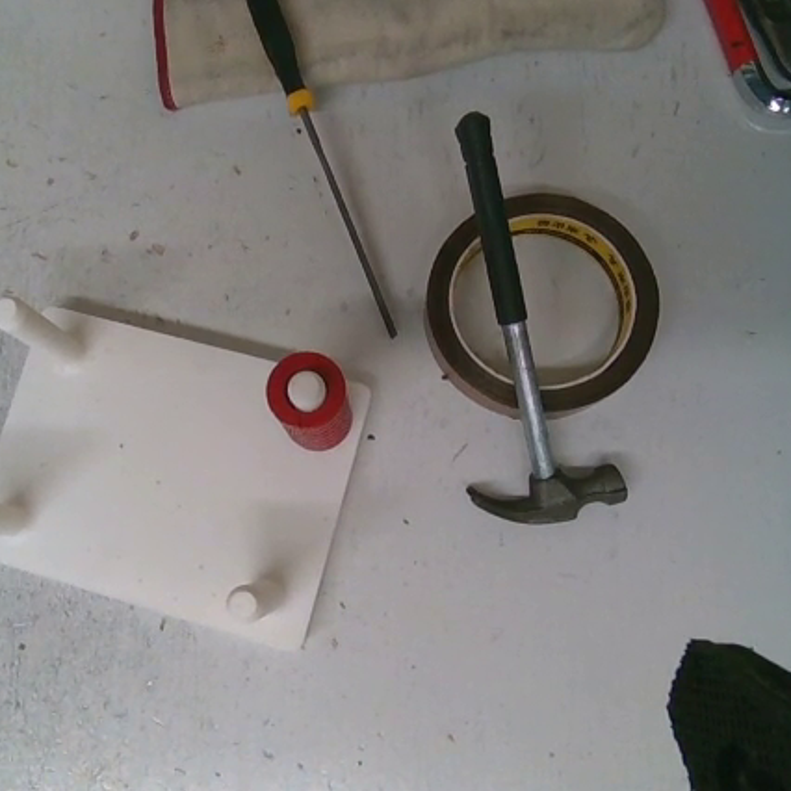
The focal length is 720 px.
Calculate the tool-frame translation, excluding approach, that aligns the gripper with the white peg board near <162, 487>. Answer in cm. 6.9 to the left, 9.1 down
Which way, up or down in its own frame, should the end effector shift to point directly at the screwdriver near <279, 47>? up
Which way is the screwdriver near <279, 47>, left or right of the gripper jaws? left
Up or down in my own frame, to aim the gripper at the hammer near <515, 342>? down
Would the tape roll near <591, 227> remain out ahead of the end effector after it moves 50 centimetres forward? No.
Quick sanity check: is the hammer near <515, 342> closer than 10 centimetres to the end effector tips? No.
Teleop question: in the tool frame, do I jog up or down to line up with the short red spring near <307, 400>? down
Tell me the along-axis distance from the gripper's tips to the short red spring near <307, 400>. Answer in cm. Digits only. 17.2
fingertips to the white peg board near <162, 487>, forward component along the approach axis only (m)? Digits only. 0.205
